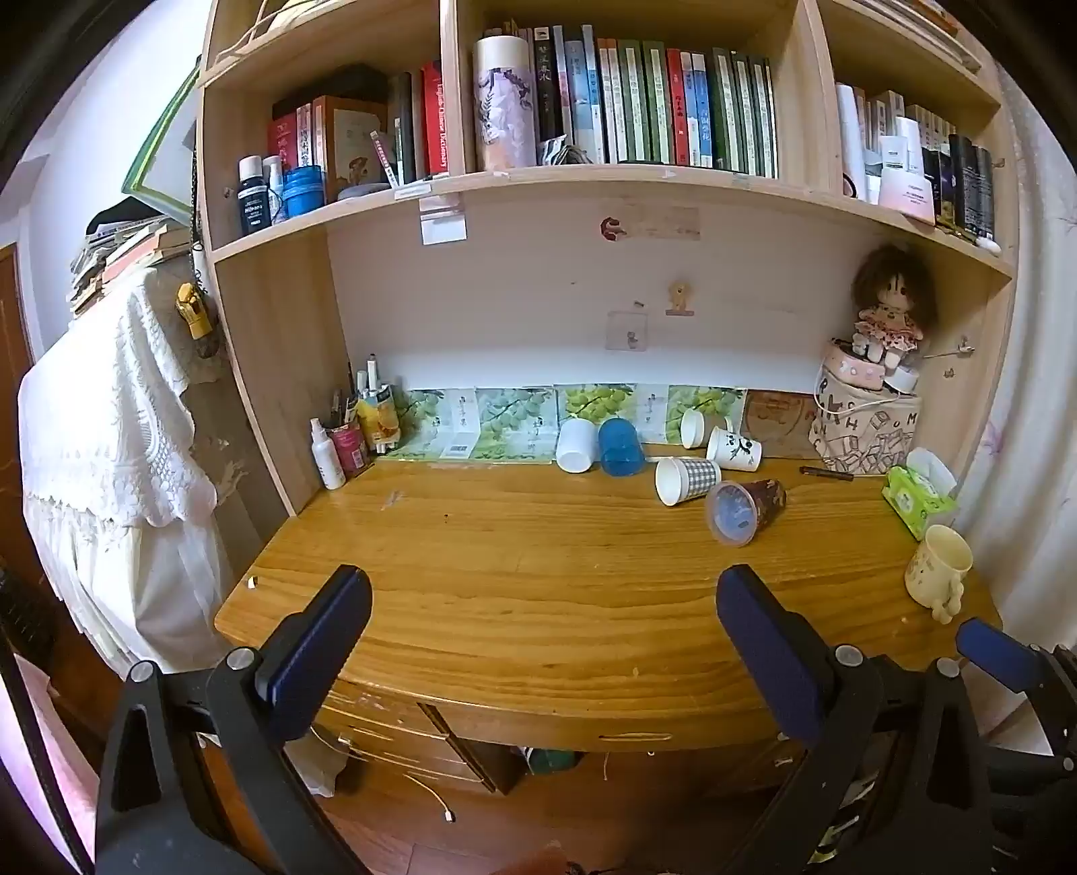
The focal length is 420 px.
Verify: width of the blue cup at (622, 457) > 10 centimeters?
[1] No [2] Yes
1
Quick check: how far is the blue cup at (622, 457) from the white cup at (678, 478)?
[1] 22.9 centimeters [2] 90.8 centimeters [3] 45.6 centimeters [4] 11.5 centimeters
4
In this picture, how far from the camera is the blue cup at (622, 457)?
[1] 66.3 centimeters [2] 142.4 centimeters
1
